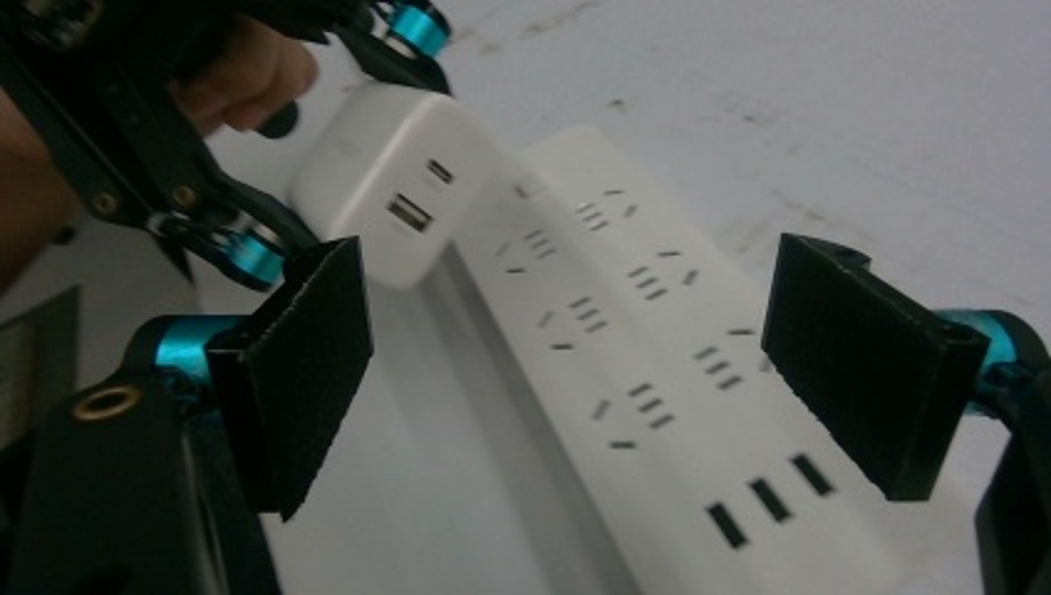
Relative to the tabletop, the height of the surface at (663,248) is 1.2 in.
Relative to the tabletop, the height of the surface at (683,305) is 1.2 in.
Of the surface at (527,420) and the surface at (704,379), the surface at (704,379) is higher.
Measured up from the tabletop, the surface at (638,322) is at 1.2 in.
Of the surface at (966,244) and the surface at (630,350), the surface at (966,244) is lower.
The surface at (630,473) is 1.2 in above the tabletop.
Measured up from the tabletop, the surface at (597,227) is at 1.2 in.
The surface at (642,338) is 1.2 in above the tabletop.
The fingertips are 3.9 in off the tabletop.
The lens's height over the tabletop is 7.6 in.
